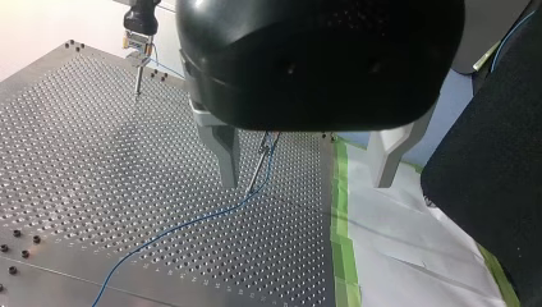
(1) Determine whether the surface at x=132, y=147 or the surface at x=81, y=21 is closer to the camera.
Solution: surface at x=132, y=147
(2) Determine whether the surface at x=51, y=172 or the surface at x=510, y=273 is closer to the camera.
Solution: surface at x=51, y=172
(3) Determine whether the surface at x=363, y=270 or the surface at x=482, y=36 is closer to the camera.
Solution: surface at x=363, y=270
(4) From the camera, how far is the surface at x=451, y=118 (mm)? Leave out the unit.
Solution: 1420
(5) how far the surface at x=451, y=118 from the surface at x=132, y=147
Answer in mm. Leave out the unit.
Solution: 1122
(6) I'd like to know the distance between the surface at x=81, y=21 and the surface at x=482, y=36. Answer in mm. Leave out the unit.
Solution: 1496
